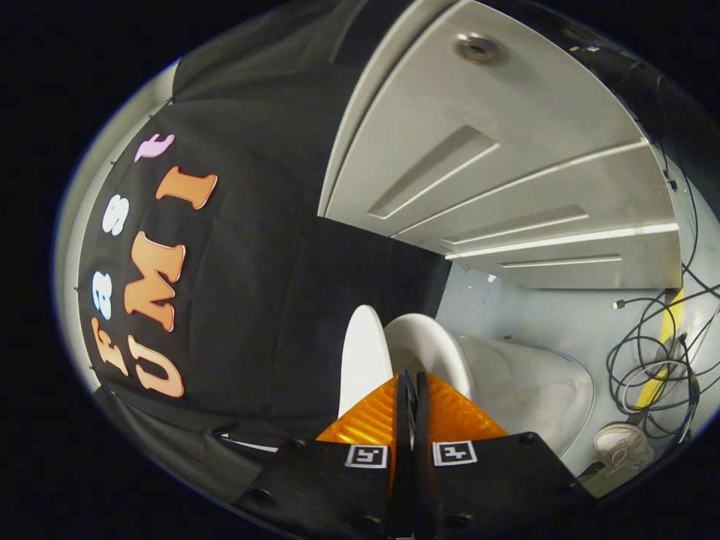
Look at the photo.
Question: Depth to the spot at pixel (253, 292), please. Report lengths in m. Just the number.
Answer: 0.948

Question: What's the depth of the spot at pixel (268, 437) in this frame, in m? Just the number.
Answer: 0.982

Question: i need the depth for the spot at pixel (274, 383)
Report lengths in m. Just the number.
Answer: 1.023

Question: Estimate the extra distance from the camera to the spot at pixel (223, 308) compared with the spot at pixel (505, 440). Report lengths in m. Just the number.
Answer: 0.859

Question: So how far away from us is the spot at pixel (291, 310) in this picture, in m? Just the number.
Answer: 1.000

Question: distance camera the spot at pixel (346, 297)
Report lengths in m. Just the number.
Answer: 1.061

